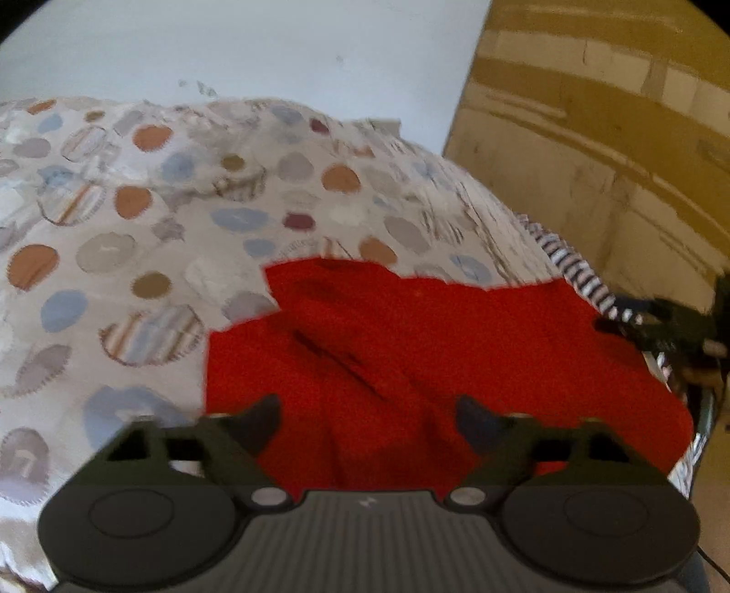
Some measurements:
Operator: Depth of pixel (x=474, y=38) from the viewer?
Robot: Its depth is about 111.6 cm.
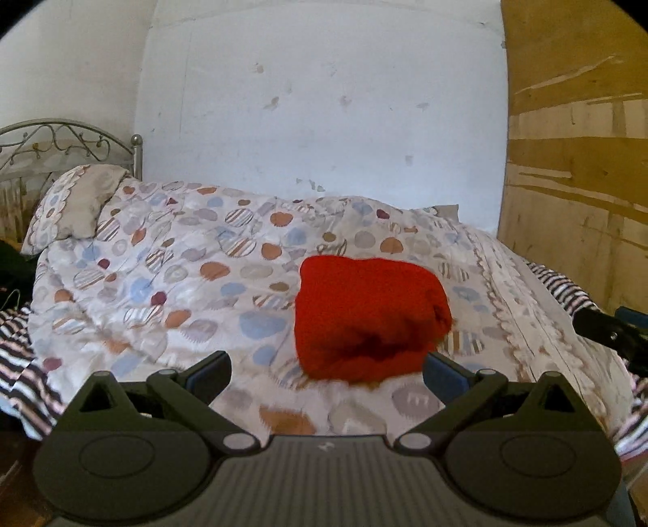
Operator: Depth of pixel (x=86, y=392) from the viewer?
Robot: Its depth is about 6.5 cm.
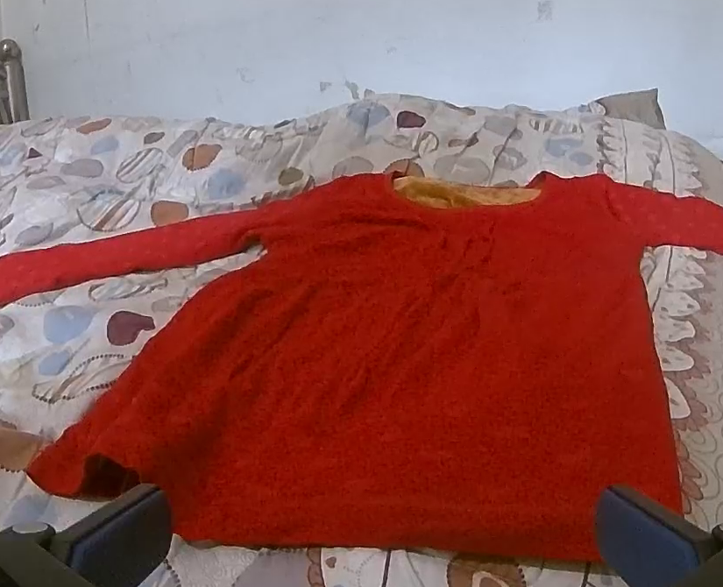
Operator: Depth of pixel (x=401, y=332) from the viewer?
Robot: Its depth is about 43.5 cm.
